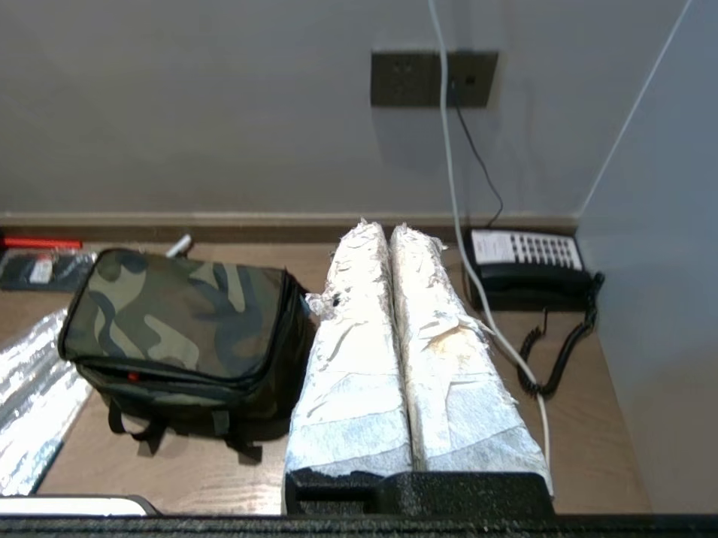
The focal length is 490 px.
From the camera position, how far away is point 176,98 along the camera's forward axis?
28.83 inches

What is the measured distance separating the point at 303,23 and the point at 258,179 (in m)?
0.303

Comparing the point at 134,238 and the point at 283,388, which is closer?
the point at 283,388

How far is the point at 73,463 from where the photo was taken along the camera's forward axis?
2.410 ft

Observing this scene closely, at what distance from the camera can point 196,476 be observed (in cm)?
73.1

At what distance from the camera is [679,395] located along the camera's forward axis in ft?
2.110

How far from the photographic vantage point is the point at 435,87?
0.714m

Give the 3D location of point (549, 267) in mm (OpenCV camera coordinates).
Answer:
(341, -3, 876)

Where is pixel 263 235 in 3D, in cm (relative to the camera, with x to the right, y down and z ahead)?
(-19.4, -6.8, 98.1)

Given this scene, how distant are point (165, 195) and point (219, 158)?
154 millimetres

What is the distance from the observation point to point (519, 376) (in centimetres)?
82.9

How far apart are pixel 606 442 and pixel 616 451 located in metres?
0.018

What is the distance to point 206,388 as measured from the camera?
658mm

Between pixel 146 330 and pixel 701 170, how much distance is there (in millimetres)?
755

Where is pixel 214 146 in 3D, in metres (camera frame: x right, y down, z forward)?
(-0.243, -0.205, 0.809)

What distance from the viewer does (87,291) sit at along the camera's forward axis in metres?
0.721

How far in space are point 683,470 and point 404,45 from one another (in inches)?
26.66

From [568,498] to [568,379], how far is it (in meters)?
0.194

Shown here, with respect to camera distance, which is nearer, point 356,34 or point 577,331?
point 356,34

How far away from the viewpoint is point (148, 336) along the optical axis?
68.0 cm

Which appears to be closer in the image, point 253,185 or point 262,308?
point 262,308
